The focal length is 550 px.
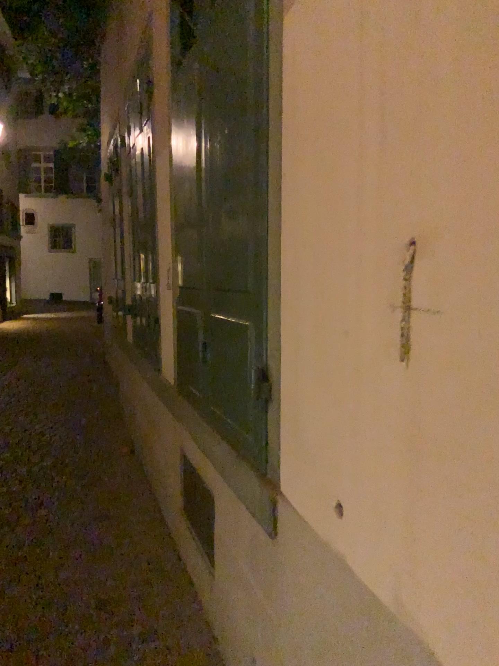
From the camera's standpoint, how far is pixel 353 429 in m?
1.15

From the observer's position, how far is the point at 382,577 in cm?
106

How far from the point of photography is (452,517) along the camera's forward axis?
851 mm

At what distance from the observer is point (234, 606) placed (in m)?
2.06

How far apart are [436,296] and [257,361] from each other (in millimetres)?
929

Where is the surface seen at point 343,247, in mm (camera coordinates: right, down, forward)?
(200, -166, 1170)

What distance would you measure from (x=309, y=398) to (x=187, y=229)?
5.00ft

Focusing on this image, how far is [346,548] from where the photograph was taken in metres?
1.21

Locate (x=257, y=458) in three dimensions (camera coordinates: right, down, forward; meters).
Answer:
(0.03, 0.43, 1.78)

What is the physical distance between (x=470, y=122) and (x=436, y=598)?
2.43 feet

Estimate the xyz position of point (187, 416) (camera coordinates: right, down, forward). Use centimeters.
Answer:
(-30, 45, 275)

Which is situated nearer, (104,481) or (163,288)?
(163,288)

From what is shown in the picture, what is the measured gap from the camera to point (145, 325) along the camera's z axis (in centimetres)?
450

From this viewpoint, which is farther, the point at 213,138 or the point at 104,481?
the point at 104,481

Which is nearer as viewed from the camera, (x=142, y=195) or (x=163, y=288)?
(x=163, y=288)

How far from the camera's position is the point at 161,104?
2916mm

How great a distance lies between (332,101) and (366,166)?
228mm

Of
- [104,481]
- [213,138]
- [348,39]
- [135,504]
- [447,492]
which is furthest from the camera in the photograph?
[104,481]

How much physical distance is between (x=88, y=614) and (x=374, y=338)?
6.90 feet

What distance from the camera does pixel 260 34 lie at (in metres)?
1.68

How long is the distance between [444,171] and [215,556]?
1.94m

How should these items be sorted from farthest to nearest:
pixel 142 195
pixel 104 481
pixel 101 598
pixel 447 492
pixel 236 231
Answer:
pixel 142 195 > pixel 104 481 > pixel 101 598 > pixel 236 231 > pixel 447 492

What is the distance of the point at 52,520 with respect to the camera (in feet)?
11.0
